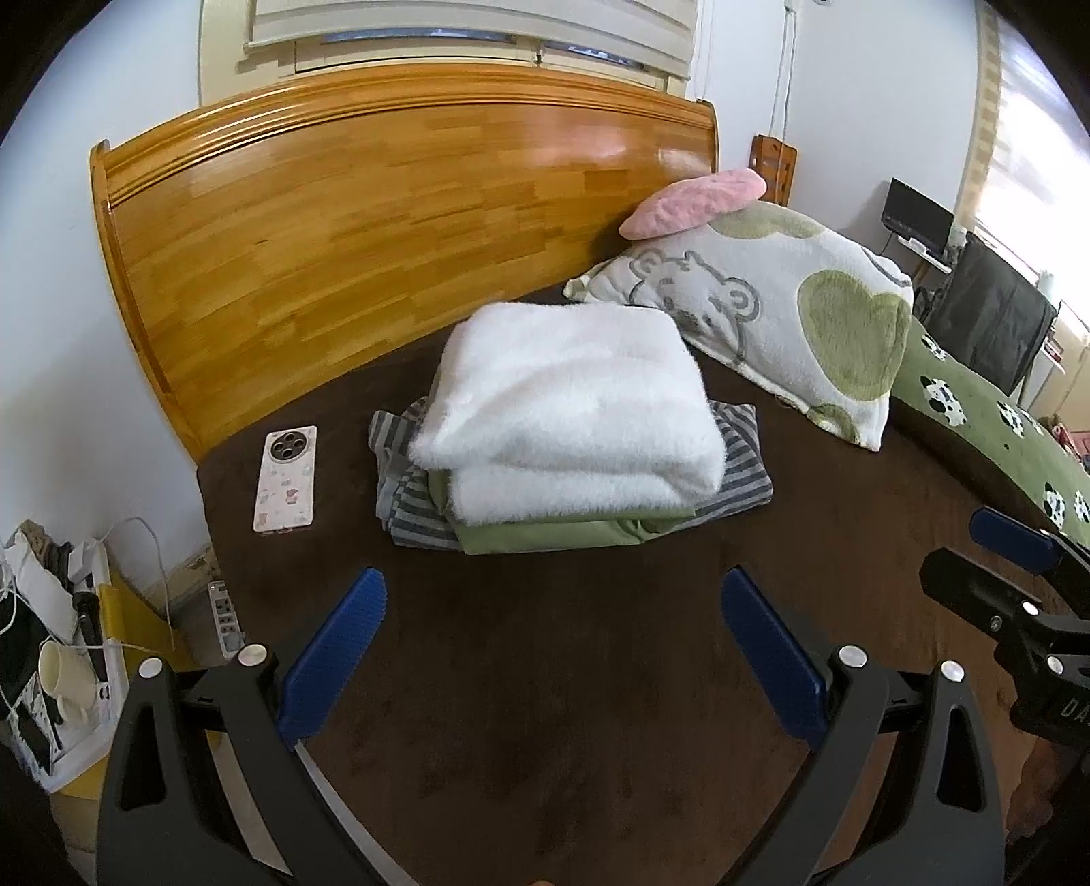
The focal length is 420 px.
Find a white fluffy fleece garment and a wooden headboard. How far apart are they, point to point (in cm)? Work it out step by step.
White fluffy fleece garment: at (558, 410), depth ≈ 35.6 cm
Wooden headboard: at (293, 232), depth ≈ 43.6 cm
Offset across the image ≈ 44.1 cm
Depth offset = 43.6 − 35.6 = 8.0 cm
Straight-line distance = √(offset across the image² + depth offset²) = √(44.1² + 8.0²) = 44.8 cm
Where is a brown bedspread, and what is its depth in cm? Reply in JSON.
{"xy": [565, 718], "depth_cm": 31.1}
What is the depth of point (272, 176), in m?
0.369
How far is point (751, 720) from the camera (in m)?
0.295
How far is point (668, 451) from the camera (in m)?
0.339
